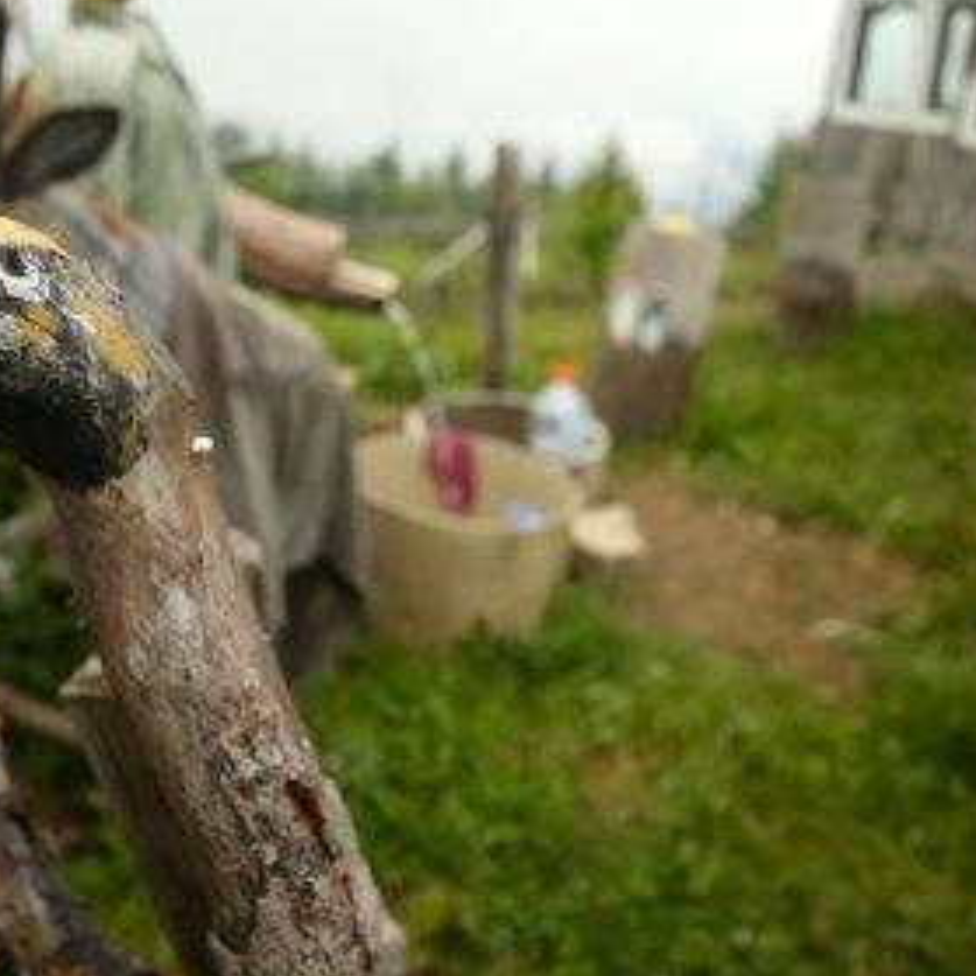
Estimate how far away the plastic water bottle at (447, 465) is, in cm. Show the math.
Edge pixels: (446, 427), (454, 513)
Physical span ≈ 35.2 cm
Span in pixels = √((454 − 446)² + (513 − 427)²) = 86 px
Focal length ≈ 1040 px
Distance = focal length × physical span / span in pixels = 1040 × 35.2 / 86 = 425.7 cm
